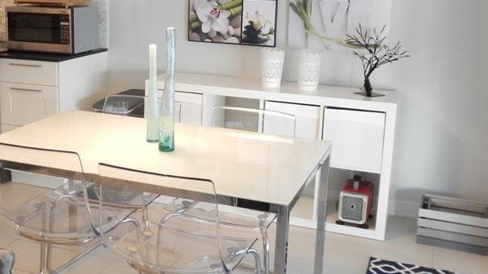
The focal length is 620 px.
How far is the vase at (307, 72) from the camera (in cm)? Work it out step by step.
Opposite edges: (309, 49), (307, 91)
Physical size: about 24.6 cm
Apparent size = sqrt((309 - 307)^2 + (91 - 49)^2) = 42 px
Distance from the camera = focal length * physical size / apparent size = 620 * 24.6 / 42 = 363.1 cm
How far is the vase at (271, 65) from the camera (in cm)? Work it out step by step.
Opposite edges: (274, 48), (269, 87)
Physical size: about 24.3 cm
Apparent size = sqrt((274 - 269)^2 + (87 - 48)^2) = 39 px
Distance from the camera = focal length * physical size / apparent size = 620 * 24.3 / 39 = 386.3 cm
